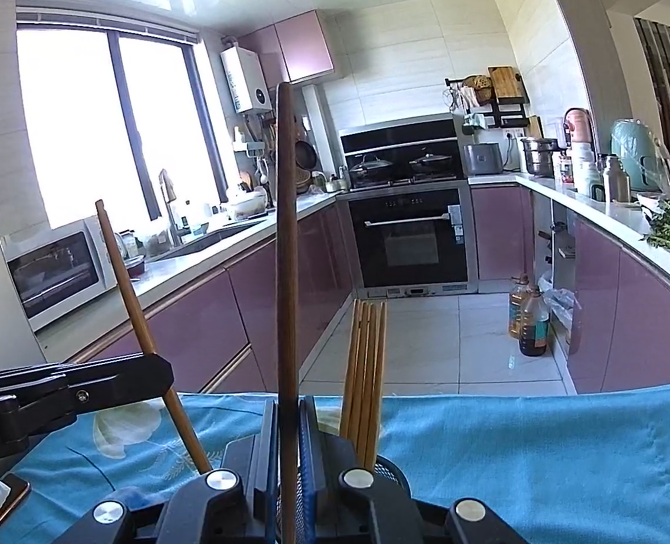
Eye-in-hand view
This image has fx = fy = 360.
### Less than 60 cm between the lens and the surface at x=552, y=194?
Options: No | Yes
No

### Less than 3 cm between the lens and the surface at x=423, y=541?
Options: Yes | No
No

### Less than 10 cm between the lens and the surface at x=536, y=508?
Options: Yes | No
No

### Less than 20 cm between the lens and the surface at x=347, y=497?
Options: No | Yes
Yes

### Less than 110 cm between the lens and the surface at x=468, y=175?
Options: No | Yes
No

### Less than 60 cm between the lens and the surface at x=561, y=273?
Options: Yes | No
No

